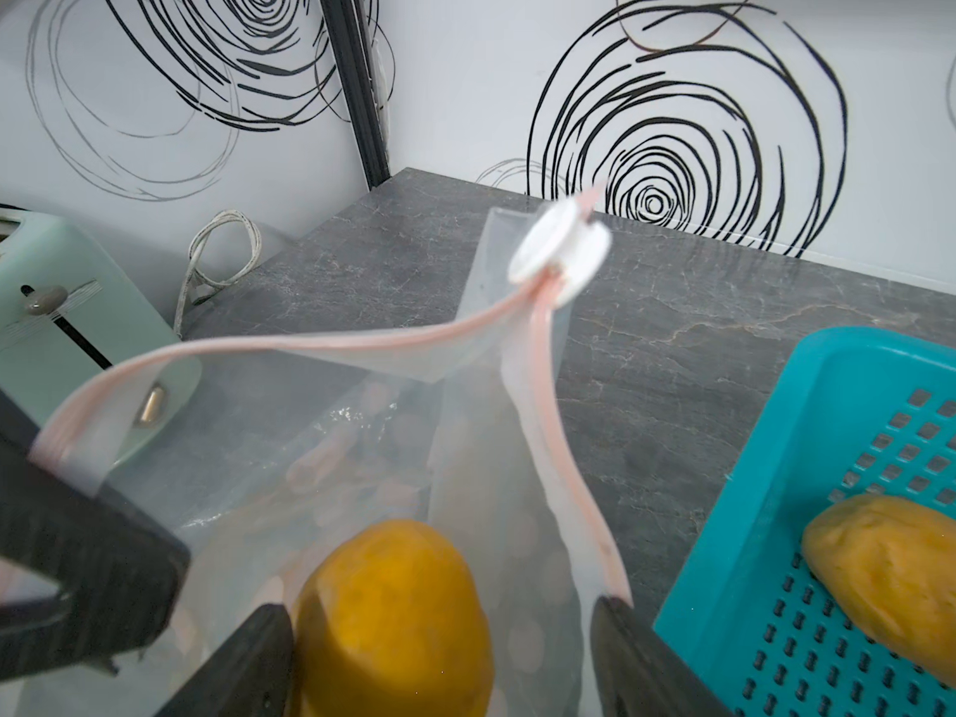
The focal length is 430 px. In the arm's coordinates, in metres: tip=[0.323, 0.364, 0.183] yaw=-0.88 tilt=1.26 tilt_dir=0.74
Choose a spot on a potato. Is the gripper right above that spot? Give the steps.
Potato: at (924, 584)
Where the gripper would land: (444, 620)
Offset right in the image ~ 0.191 m
Offset up in the image ~ 0.042 m
Image right, in the arm's axes = (cos(yaw), sin(yaw)) = (cos(-0.88), sin(-0.88)) = (0.637, -0.771)
Image up, in the arm's axes = (-sin(yaw), cos(yaw)) = (0.771, 0.637)
Move = offset right * image right + offset up * image up = 0.191 * (0.637, -0.771) + 0.042 * (0.771, 0.637) = (0.154, -0.121) m
Target = tip + move = (0.323, 0.364) + (0.154, -0.121) = (0.477, 0.243) m
Length of the move = sqrt(0.154**2 + (-0.121)**2) = 0.196 m
Lined up (within 0.02 m)? 0.196 >= 0.02, so no
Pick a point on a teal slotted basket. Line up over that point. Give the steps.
Teal slotted basket: at (894, 415)
Where the gripper would land: (444, 620)
Offset right in the image ~ 0.214 m
Offset up in the image ~ 0.110 m
Image right, in the arm's axes = (cos(yaw), sin(yaw)) = (cos(-0.88), sin(-0.88)) = (0.637, -0.771)
Image up, in the arm's axes = (-sin(yaw), cos(yaw)) = (0.771, 0.637)
Move = offset right * image right + offset up * image up = 0.214 * (0.637, -0.771) + 0.110 * (0.771, 0.637) = (0.221, -0.095) m
Target = tip + move = (0.323, 0.364) + (0.221, -0.095) = (0.544, 0.269) m
Length of the move = sqrt(0.221**2 + (-0.095)**2) = 0.241 m
Lined up already (within 0.02 m)? 0.241 >= 0.02, so no
